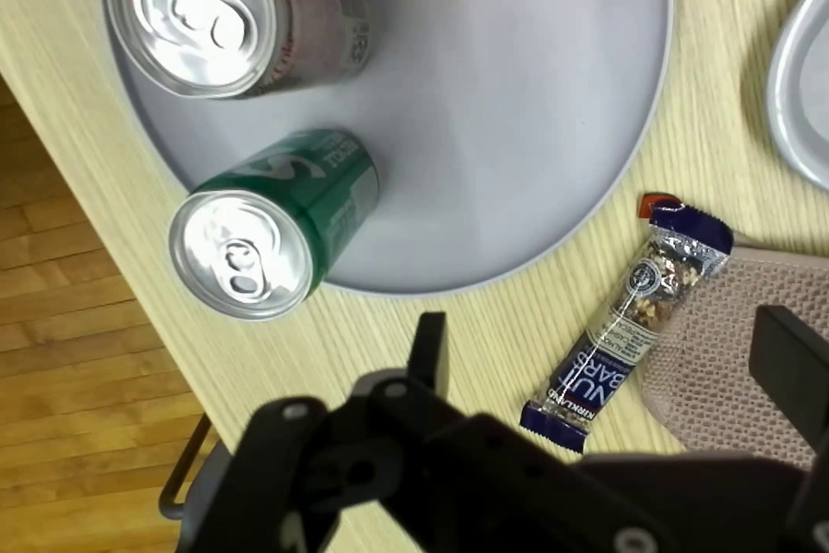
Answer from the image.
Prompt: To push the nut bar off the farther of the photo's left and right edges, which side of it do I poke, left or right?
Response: Right.

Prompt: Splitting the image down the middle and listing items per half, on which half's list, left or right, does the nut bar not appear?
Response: Left.

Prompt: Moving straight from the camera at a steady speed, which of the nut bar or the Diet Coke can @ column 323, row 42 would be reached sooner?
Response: The Diet Coke can.

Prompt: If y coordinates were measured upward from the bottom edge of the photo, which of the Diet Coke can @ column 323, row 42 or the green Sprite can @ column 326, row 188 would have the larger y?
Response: The Diet Coke can.

